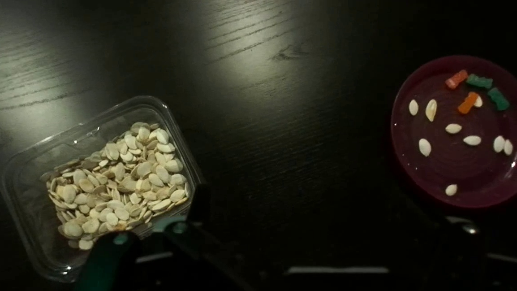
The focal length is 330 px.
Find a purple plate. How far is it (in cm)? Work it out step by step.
Pixel: (463, 165)
Endpoints: (455, 55), (455, 206)
Size in pixels = 206 - 55 = 151 px
Actual size ~ 18.8 cm
Distance from the camera = focal length * actual size / size in pixels = 330 * 18.8 / 151 = 41.1 cm
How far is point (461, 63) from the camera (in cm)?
41.8
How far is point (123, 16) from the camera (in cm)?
42.9
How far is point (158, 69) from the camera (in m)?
0.421
